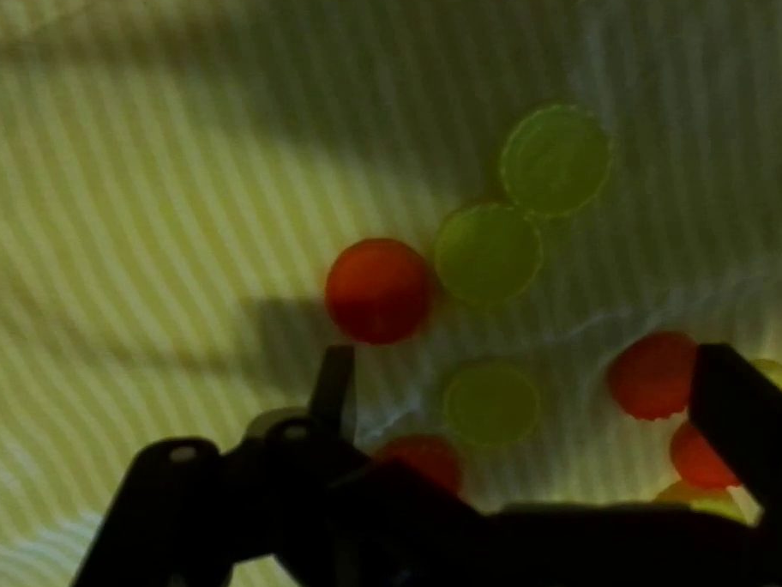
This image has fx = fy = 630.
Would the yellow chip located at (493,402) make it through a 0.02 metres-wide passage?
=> no
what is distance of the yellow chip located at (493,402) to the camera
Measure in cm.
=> about 20.3 centimetres
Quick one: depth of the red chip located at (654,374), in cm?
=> about 20.1 centimetres
